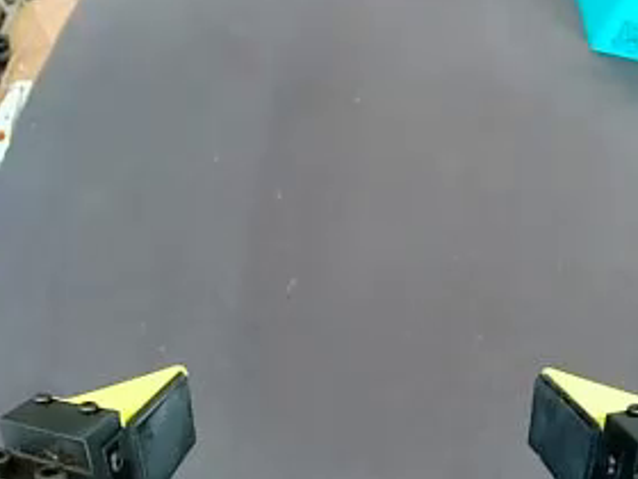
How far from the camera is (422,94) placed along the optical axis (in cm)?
43.7

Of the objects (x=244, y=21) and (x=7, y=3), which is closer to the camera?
(x=244, y=21)

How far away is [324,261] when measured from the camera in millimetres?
389

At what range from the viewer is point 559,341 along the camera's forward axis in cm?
35.1

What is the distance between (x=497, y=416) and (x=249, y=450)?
0.631 feet

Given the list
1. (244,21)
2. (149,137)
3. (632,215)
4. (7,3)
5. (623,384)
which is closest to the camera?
(623,384)

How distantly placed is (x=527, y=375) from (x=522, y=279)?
0.080m

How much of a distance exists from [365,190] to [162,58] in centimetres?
27.0

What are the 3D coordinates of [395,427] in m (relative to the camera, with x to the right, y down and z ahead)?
(0.055, 0.143, 0.341)

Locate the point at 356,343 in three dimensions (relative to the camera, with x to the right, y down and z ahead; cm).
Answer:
(2.8, 8.0, 36.5)

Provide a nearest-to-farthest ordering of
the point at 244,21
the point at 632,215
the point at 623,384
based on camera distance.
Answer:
the point at 623,384
the point at 632,215
the point at 244,21

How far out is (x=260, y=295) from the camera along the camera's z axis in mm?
383

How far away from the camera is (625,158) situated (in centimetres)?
40.0

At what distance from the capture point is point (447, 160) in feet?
1.348

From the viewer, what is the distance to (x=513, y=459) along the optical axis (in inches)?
12.72

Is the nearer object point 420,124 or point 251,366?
point 251,366

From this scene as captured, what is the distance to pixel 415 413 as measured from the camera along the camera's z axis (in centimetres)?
34.3

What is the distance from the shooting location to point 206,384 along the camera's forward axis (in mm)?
361

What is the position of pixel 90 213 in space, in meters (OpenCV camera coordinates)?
(-0.218, -0.021, 0.418)

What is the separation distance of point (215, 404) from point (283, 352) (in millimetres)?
69

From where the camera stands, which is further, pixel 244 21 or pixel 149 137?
pixel 244 21

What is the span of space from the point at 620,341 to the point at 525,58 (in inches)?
11.90

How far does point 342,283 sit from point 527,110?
247 millimetres
